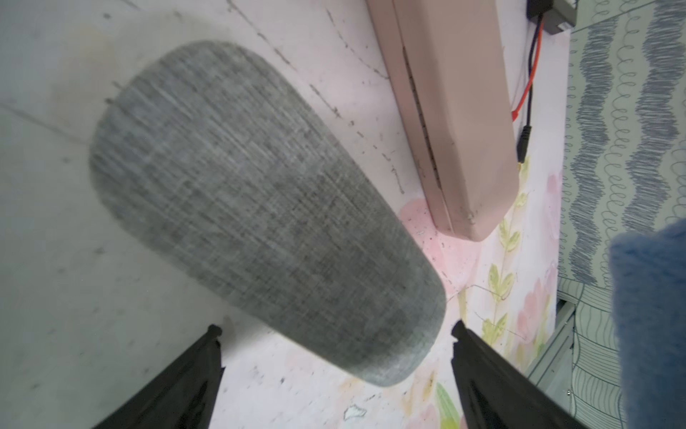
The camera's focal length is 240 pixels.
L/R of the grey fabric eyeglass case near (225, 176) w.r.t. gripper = left
